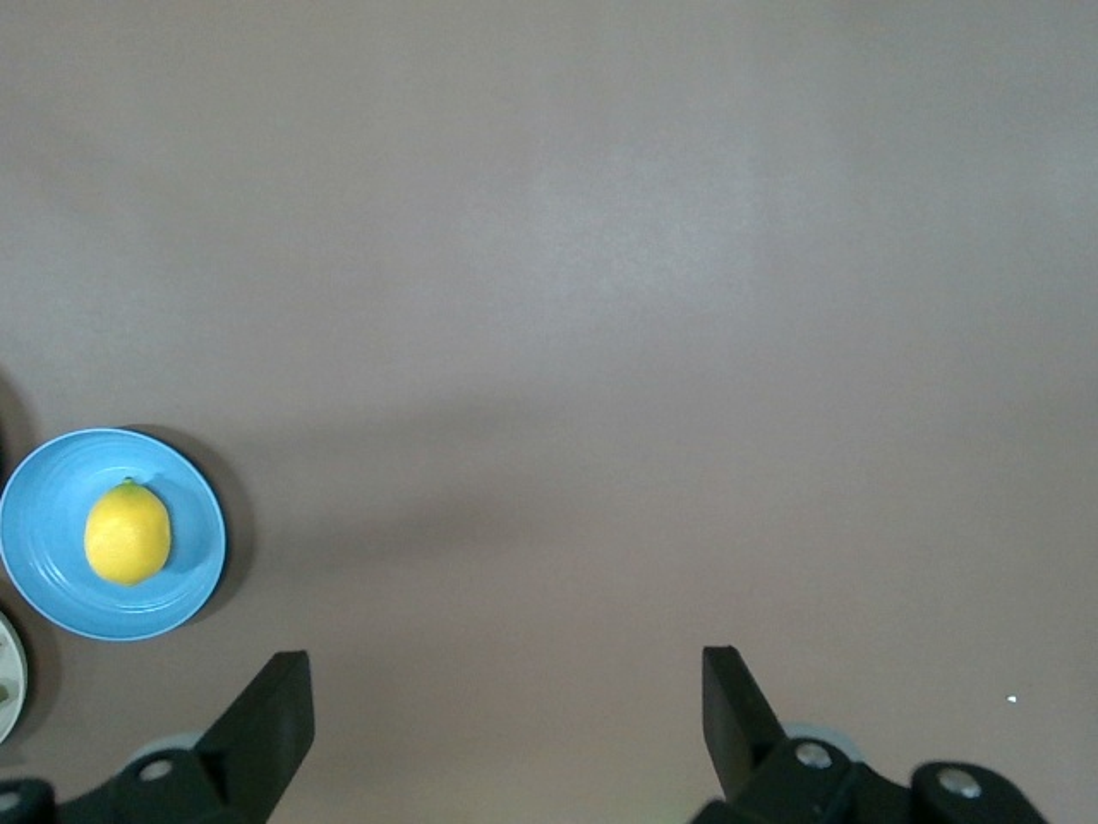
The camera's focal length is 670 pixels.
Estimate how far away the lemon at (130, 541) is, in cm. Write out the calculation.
True span ≈ 7.9 cm
Endpoints: (102, 497), (153, 575)
Span in the image = √((153 - 102)² + (575 - 497)²) = 93 px
Distance = focal length · true span / span in the image = 670 · 7.9 / 93 = 56.9 cm
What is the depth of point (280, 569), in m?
0.626
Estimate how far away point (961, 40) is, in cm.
57.5
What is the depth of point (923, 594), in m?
0.651
